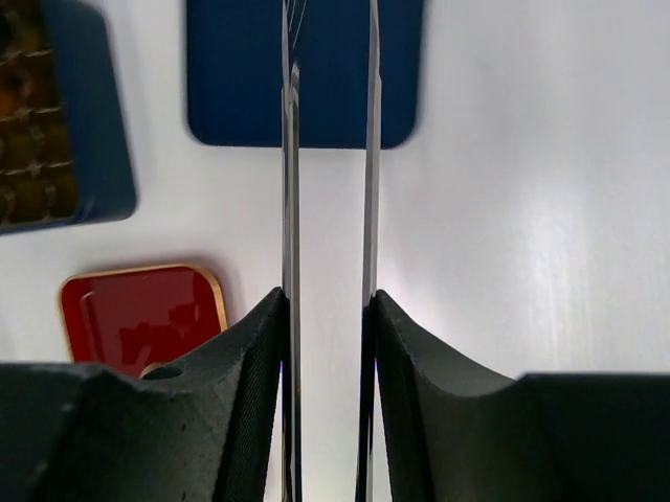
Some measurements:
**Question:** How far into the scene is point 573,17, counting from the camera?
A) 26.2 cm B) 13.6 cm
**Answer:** A)

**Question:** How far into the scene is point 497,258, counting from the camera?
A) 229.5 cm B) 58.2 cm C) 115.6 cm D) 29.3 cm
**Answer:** D)

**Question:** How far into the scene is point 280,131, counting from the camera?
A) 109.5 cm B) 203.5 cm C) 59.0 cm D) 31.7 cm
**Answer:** D)

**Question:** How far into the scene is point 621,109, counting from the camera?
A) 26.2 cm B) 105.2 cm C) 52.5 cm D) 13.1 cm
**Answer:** A)

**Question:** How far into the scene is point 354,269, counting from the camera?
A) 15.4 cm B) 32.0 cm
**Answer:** B)

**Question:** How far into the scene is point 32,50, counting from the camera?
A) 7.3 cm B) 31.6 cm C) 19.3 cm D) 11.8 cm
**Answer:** B)

